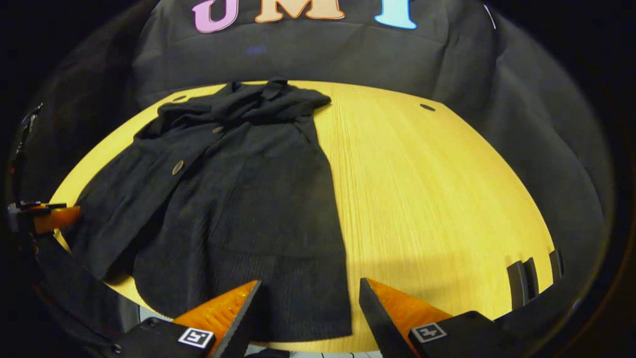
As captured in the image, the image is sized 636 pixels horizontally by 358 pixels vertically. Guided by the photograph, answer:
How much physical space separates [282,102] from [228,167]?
0.197m

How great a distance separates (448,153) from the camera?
353mm

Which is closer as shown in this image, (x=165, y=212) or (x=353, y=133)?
(x=165, y=212)

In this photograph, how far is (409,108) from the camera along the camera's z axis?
0.531 metres

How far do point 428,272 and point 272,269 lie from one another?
147mm

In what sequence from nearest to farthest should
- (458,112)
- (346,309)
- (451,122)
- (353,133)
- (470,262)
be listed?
(346,309)
(470,262)
(353,133)
(451,122)
(458,112)

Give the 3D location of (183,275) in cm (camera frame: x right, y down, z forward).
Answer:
(-12.1, 9.3, 13.7)

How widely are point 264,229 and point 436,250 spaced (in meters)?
0.178

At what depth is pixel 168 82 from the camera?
0.786 metres

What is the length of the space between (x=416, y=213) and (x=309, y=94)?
370 millimetres

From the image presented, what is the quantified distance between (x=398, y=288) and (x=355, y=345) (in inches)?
2.66

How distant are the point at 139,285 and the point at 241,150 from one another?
0.242 meters

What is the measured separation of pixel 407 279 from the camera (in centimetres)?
15.4

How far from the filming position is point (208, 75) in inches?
32.14

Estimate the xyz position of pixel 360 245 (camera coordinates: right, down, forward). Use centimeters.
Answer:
(4.1, 6.8, 18.3)

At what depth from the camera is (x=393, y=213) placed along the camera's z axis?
217 millimetres

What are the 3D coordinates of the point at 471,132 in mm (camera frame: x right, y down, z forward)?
(456, -184, 486)

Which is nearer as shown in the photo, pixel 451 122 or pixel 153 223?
pixel 153 223

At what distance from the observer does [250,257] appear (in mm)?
162

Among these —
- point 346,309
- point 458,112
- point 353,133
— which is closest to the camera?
point 346,309

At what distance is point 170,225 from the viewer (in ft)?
0.570

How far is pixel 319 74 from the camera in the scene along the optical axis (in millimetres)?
790

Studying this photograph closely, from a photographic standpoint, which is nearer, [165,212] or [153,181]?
[165,212]
